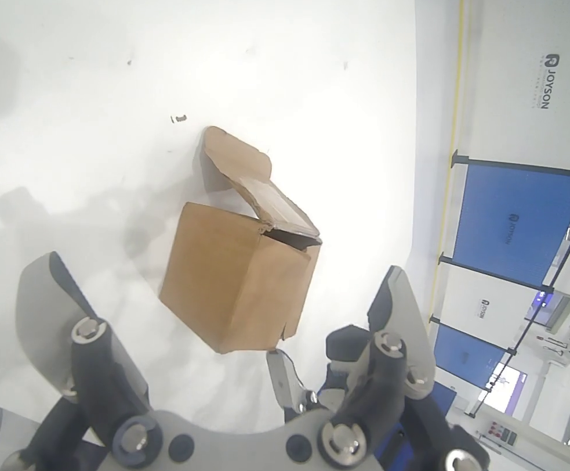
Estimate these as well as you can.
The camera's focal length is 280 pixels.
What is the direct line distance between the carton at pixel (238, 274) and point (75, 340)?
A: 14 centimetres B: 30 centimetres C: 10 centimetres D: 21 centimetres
C
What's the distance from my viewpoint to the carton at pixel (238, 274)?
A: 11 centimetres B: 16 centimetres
B
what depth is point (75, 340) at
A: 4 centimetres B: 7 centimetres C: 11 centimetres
B
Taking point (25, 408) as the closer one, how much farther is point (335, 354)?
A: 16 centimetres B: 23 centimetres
A
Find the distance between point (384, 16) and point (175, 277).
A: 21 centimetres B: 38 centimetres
B
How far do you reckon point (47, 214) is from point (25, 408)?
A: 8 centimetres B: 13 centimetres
B
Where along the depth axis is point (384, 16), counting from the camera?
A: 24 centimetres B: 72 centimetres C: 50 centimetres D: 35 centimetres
D
